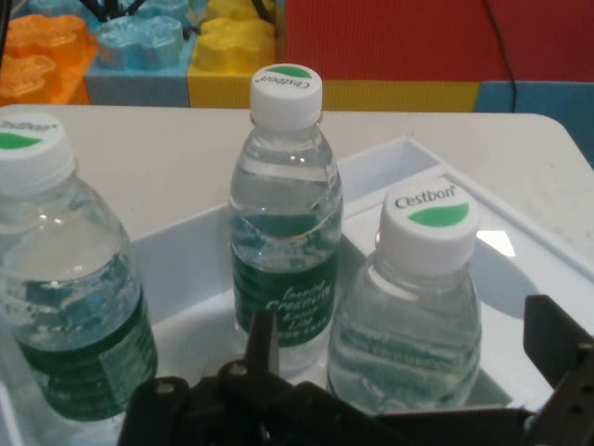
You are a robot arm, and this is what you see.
Input: How do the surface at (11, 369) and the surface at (380, 178) compare, which is closer to the camera?
Output: surface at (11, 369)
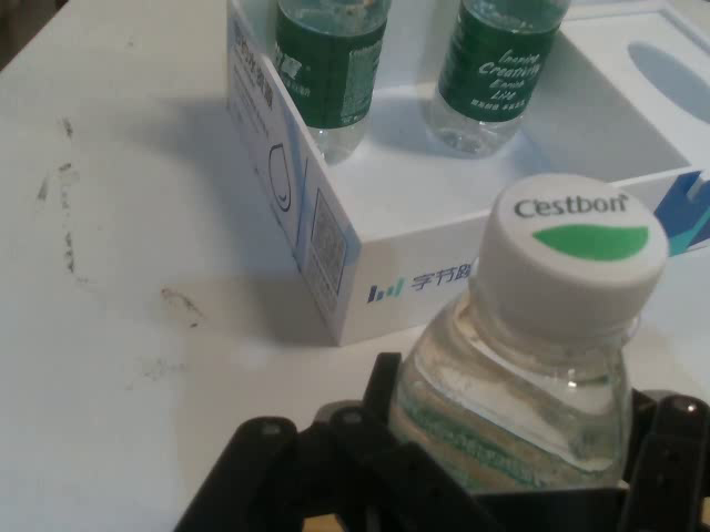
Input: How do the surface at (256, 282) and the surface at (108, 472) compare, which is closer to the camera?
Output: surface at (108, 472)
